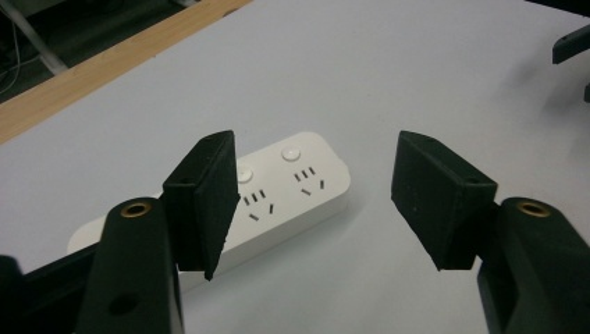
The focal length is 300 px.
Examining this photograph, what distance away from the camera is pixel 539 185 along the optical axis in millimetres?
255

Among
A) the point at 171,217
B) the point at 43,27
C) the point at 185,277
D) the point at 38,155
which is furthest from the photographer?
the point at 43,27

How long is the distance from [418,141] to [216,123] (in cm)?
24.6

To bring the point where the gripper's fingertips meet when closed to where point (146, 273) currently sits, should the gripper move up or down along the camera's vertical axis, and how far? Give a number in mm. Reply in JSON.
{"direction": "down", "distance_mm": 24}

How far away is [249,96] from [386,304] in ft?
0.786

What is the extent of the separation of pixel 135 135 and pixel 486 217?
1.023 feet

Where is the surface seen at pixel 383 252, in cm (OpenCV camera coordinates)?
(6.7, 6.5, 22.9)

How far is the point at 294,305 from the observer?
0.210m

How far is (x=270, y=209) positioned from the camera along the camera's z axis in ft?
0.710

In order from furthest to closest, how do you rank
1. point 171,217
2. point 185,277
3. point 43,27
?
point 43,27 > point 185,277 > point 171,217

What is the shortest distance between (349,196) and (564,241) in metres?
0.195

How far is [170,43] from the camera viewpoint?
428mm

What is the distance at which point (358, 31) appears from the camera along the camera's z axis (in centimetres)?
39.6

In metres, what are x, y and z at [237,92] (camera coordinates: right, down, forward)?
(-0.064, -0.083, 0.336)

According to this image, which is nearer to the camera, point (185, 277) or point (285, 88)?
point (185, 277)

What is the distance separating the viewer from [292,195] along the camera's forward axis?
223mm

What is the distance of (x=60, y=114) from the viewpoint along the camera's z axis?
0.326m

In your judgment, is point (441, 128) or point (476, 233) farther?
point (441, 128)

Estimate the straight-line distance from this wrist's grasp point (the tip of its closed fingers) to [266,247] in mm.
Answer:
137

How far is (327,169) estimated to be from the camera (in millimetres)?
235

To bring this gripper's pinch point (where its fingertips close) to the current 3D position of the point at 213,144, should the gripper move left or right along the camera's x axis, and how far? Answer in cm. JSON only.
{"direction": "left", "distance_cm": 3.1}

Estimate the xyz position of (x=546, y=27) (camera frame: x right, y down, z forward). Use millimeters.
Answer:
(321, -179, 384)

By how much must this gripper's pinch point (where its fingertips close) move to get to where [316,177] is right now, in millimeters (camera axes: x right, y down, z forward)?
(12, 12, 123)

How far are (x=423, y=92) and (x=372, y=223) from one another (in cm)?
16.9

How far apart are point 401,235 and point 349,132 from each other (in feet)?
0.363

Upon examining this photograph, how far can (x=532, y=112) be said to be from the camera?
30.2cm

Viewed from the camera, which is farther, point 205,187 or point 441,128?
point 441,128
